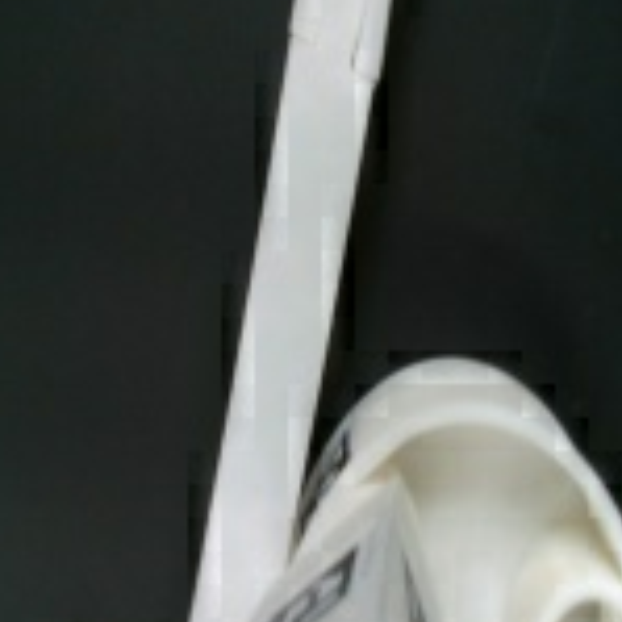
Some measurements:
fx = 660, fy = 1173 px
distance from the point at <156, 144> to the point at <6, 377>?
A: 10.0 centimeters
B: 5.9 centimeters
B

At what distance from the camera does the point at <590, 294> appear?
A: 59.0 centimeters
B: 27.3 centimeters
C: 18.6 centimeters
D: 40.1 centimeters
C

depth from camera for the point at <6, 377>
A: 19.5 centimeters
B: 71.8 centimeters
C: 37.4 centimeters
A

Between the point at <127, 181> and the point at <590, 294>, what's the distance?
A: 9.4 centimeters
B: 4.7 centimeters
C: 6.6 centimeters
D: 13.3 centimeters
D

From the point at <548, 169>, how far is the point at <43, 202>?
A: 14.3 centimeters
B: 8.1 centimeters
A

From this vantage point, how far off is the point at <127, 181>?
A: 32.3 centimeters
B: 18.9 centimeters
B

